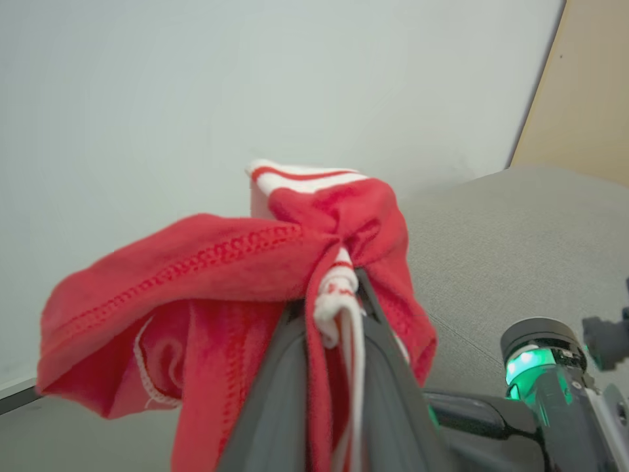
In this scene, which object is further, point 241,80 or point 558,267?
point 241,80

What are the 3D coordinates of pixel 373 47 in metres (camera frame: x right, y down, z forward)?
(0.149, -0.469, 0.803)

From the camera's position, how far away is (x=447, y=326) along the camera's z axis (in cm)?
44.9

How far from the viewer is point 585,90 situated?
1103 millimetres

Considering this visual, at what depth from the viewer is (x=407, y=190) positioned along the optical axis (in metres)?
1.17

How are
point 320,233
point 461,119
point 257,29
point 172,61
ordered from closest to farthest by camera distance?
point 320,233 → point 172,61 → point 257,29 → point 461,119

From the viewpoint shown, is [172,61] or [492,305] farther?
[172,61]

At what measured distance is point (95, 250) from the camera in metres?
0.60

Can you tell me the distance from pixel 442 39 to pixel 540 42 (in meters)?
0.66

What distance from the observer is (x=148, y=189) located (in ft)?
2.04

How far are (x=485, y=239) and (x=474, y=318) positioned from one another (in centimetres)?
19.8

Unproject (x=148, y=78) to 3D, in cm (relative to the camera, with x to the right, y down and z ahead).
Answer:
(-28.0, -26.5, 55.1)

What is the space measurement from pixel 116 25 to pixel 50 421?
0.73 m

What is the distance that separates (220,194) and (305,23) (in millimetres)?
400

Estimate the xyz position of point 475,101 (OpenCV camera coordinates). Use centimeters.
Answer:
(59.9, -49.9, 117.9)

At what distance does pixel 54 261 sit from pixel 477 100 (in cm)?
135.8

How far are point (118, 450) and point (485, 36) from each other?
1484 mm

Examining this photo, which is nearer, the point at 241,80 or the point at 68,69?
the point at 68,69

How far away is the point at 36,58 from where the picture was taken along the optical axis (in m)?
0.46

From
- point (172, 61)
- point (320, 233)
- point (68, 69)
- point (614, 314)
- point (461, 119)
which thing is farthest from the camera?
point (461, 119)

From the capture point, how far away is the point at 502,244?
56.5 cm

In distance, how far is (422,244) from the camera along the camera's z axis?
0.57 metres

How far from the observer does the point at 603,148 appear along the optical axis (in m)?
1.09
